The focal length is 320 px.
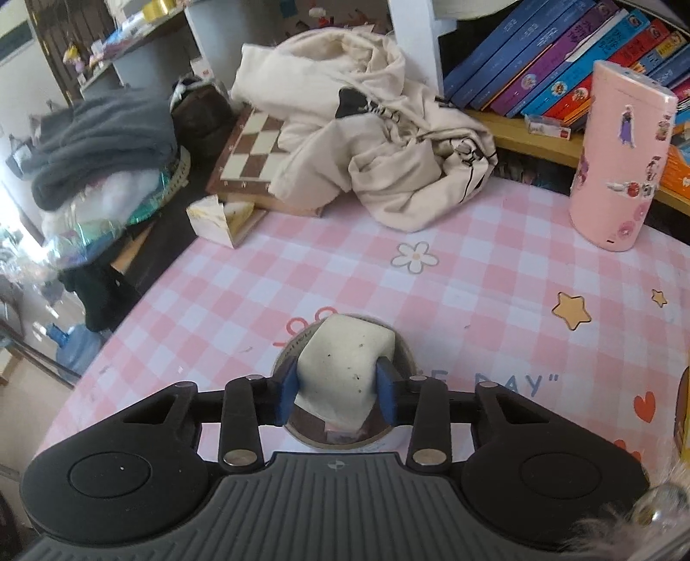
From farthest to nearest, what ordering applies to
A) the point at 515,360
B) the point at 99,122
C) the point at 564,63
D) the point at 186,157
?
the point at 186,157 > the point at 99,122 > the point at 564,63 > the point at 515,360

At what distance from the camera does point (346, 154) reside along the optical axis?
28.3cm

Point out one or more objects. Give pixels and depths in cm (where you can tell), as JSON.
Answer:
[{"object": "pink cylinder", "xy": [621, 173]}, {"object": "small cream box", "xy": [216, 220], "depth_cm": 32.0}, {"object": "chessboard", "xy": [255, 151], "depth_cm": 33.4}]

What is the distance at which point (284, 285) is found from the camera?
28.4 cm

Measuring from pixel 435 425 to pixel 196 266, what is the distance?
0.321 meters

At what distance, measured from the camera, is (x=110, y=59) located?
1.757ft

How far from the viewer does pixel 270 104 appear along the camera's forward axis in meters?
0.268

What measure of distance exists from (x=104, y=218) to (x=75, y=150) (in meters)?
0.096

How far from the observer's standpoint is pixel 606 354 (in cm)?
17.0

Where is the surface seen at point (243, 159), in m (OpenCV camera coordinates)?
(-0.102, -0.146, 0.339)

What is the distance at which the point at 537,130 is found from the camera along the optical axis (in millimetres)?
289

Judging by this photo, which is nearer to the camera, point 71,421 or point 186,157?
point 71,421

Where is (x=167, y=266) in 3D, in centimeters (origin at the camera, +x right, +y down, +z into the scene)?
(-19.6, -2.4, 34.7)

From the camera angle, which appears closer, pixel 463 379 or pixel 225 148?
pixel 463 379

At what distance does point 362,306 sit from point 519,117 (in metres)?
0.328

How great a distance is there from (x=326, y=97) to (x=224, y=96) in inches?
7.99

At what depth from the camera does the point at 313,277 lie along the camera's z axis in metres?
0.282

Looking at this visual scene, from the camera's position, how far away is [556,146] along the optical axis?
10.77 inches
